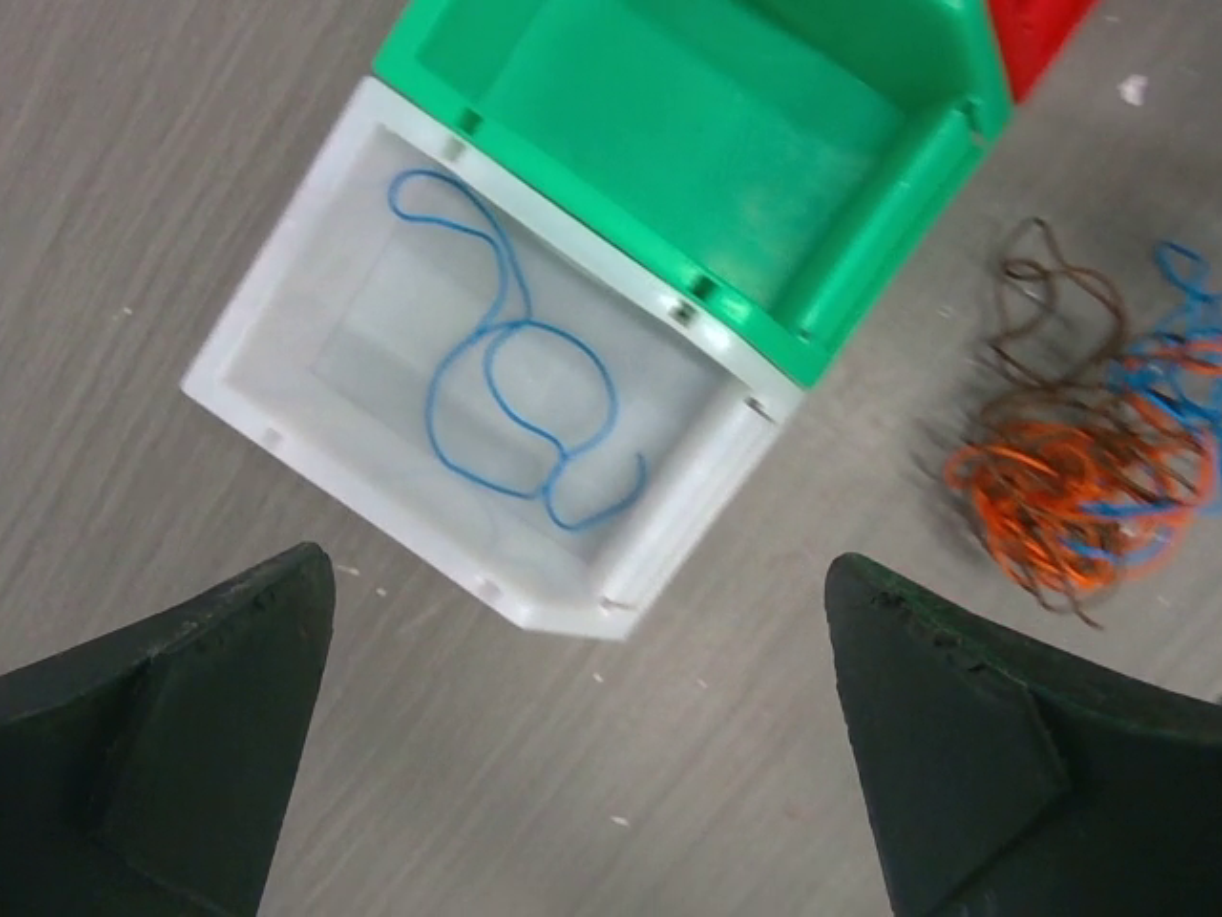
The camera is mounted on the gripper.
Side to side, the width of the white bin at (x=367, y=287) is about 4.6 inches.
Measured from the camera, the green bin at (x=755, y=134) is 12.6 inches away.
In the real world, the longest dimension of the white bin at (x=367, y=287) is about 7.2 inches.
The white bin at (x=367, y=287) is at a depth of 13.3 inches.
